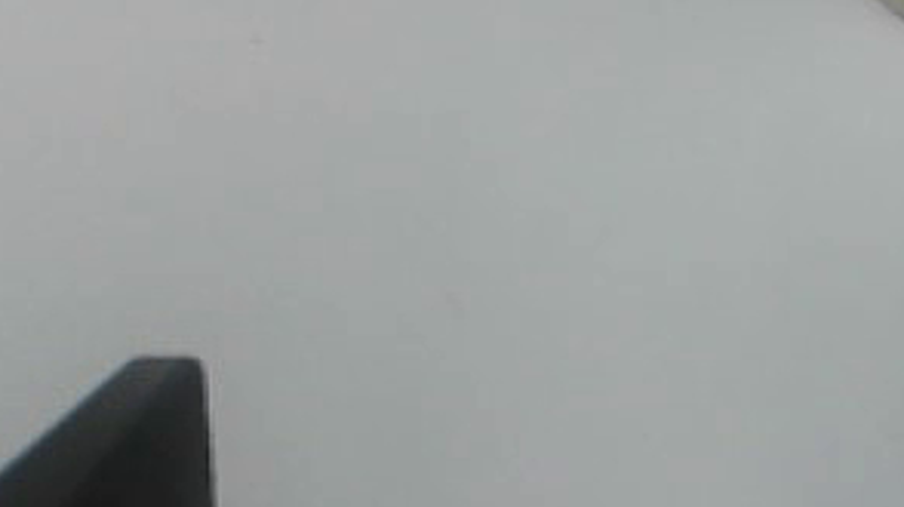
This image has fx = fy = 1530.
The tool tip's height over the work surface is 23.2 centimetres.
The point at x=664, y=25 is 0.0 centimetres above the work surface.
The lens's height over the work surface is 34.8 centimetres.
